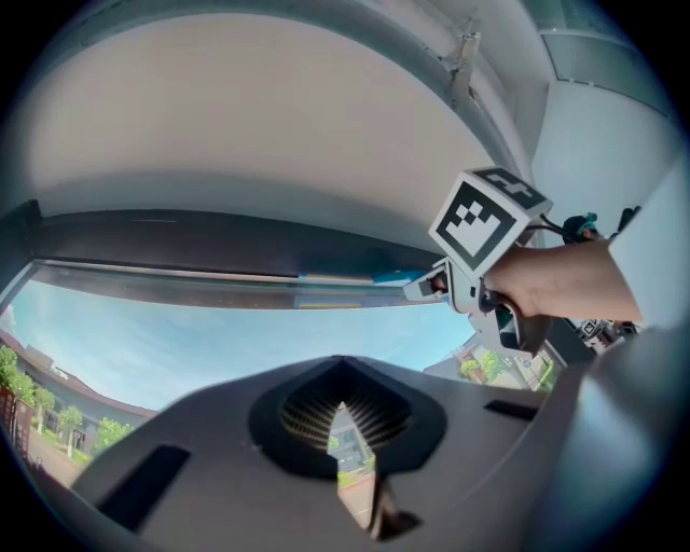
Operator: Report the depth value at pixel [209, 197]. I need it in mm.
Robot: 171 millimetres
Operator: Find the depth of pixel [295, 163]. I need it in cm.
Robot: 18.5 centimetres
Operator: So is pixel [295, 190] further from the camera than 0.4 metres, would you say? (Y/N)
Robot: N
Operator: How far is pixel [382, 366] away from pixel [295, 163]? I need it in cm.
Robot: 24.2 centimetres
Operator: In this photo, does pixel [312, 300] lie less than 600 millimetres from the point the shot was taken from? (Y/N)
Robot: Y
